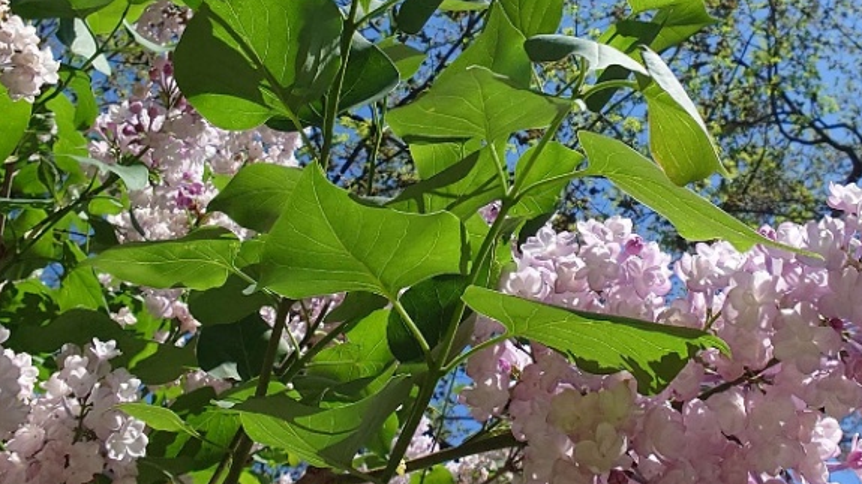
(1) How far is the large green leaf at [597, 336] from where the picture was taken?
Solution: approx. 0.462 m
